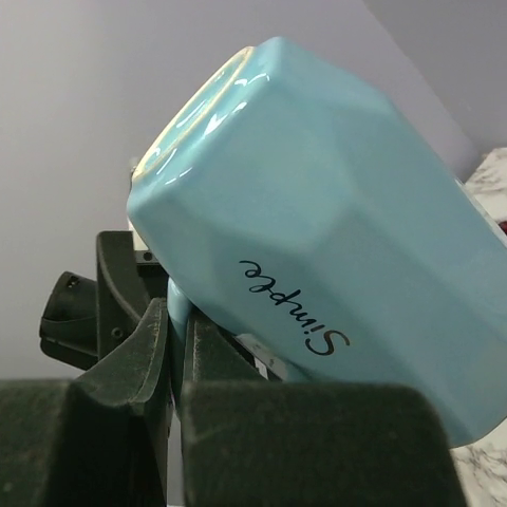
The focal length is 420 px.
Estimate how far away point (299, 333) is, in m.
0.10
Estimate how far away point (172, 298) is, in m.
0.12
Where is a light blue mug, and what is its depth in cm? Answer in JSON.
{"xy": [300, 216], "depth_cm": 9.0}
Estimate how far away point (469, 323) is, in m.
0.10
